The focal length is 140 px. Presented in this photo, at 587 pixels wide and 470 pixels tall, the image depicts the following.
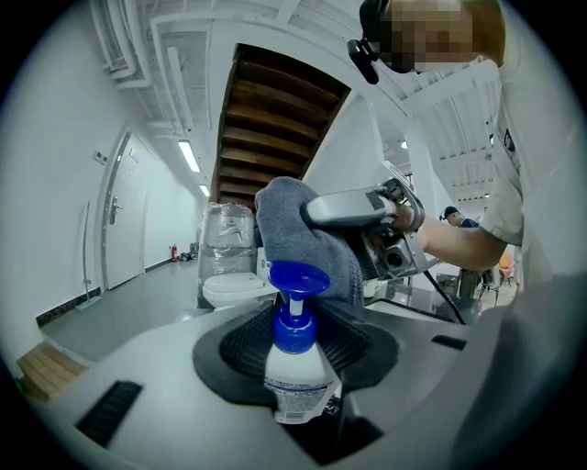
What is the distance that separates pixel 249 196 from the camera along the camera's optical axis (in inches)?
90.38

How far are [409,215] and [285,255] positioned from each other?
146 millimetres

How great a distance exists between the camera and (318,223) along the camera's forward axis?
4.30 inches

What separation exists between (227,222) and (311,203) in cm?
131.7

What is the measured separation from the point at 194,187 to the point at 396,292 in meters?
5.374

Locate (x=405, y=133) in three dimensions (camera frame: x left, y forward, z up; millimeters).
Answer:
(-1585, 1367, 1424)

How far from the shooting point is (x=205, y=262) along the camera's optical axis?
1146 millimetres

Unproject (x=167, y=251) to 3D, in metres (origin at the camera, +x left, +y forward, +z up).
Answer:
(3.071, 2.664, -0.434)

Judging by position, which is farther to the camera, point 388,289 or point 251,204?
point 251,204

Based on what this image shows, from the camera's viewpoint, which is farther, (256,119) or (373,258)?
(256,119)

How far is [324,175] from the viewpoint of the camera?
5.831 feet

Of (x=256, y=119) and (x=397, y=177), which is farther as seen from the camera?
(x=256, y=119)

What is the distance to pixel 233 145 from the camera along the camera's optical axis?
1.523 m

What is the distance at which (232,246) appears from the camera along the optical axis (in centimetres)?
124.9

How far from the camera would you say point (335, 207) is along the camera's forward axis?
109 millimetres

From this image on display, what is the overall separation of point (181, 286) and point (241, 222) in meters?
1.592

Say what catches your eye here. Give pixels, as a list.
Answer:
- dispenser (298, 372)

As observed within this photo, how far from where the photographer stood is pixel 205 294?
31.99 inches
